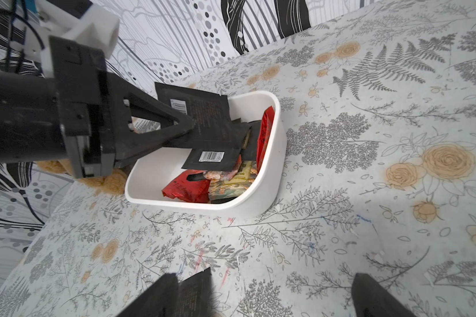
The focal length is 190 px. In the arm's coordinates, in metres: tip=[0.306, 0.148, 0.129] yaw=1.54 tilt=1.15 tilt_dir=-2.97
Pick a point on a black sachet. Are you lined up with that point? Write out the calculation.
Black sachet: pixel (191, 300)
Going straight down, the gripper lands at: (317, 305)
Offset right in the picture: about -0.141 m
Offset up in the picture: about 0.007 m
Picture right, in the arm's axes = (cos(yaw), sin(yaw)) = (cos(1.54), sin(1.54)) = (0.031, 1.000)
Picture up, in the arm's axes = (-sin(yaw), cos(yaw)) = (-1.000, 0.031)
Move = offset right * picture right + offset up * picture up = -0.141 * (0.031, 1.000) + 0.007 * (-1.000, 0.031) = (-0.011, -0.141) m
Target = tip + move = (0.306, 0.148) + (-0.011, -0.141) = (0.295, 0.007) m
Distance to move = sqrt((-0.011)^2 + (-0.141)^2) = 0.141 m
Lined up (within 0.02 m)? 0.141 >= 0.02, so no
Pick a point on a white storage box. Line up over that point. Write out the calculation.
White storage box: pixel (245, 206)
Going straight down, the gripper lands at: (317, 305)
Offset right in the picture: about -0.052 m
Offset up in the picture: about 0.079 m
Picture right, in the arm's axes = (cos(yaw), sin(yaw)) = (cos(1.54), sin(1.54)) = (0.031, 1.000)
Picture up, in the arm's axes = (-sin(yaw), cos(yaw)) = (-1.000, 0.031)
Move = offset right * picture right + offset up * picture up = -0.052 * (0.031, 1.000) + 0.079 * (-1.000, 0.031) = (-0.081, -0.050) m
Target = tip + move = (0.306, 0.148) + (-0.081, -0.050) = (0.225, 0.098) m
Distance to move = sqrt((-0.081)^2 + (-0.050)^2) = 0.095 m
Lined up before moving (within 0.02 m)? 0.095 >= 0.02, so no
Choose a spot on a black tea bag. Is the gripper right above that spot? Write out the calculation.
Black tea bag: pixel (206, 113)
Going straight down, the gripper lands at: (317, 305)
Offset right in the picture: about -0.092 m
Offset up in the picture: about 0.190 m
Picture right, in the arm's axes = (cos(yaw), sin(yaw)) = (cos(1.54), sin(1.54)) = (0.031, 1.000)
Picture up, in the arm's axes = (-sin(yaw), cos(yaw)) = (-1.000, 0.031)
Move = offset right * picture right + offset up * picture up = -0.092 * (0.031, 1.000) + 0.190 * (-1.000, 0.031) = (-0.193, -0.086) m
Target = tip + move = (0.306, 0.148) + (-0.193, -0.086) = (0.113, 0.062) m
Distance to move = sqrt((-0.193)^2 + (-0.086)^2) = 0.211 m
Lined up (within 0.02 m)? 0.211 >= 0.02, so no
